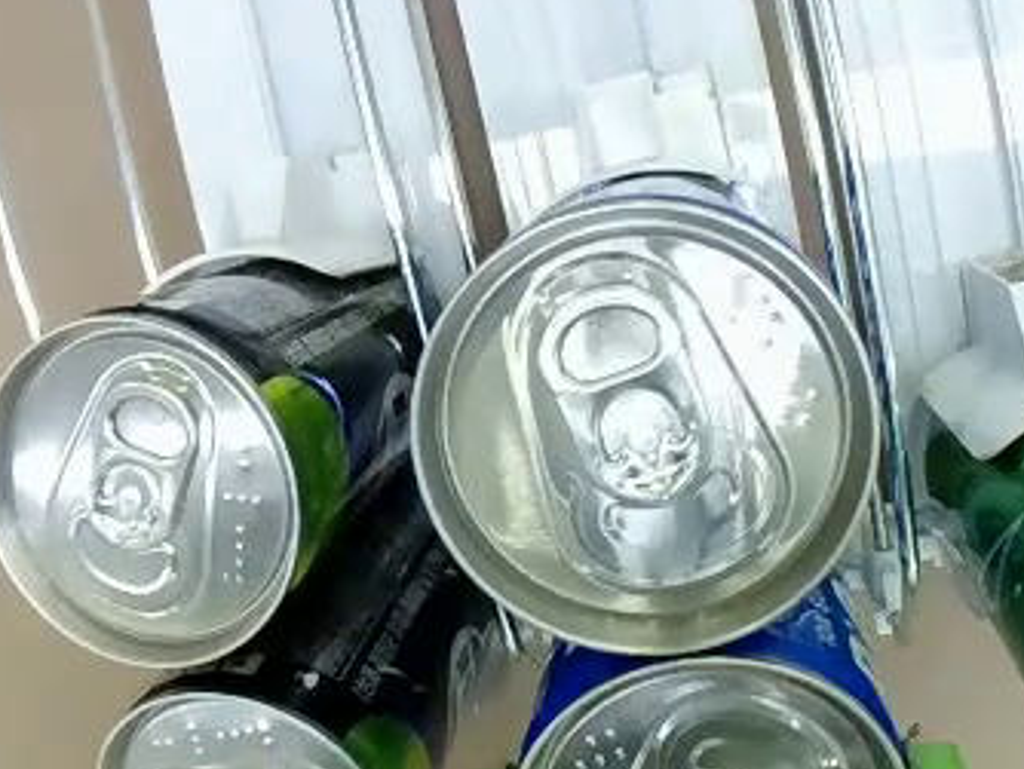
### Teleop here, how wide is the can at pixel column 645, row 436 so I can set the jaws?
Approximately 5.1 cm.

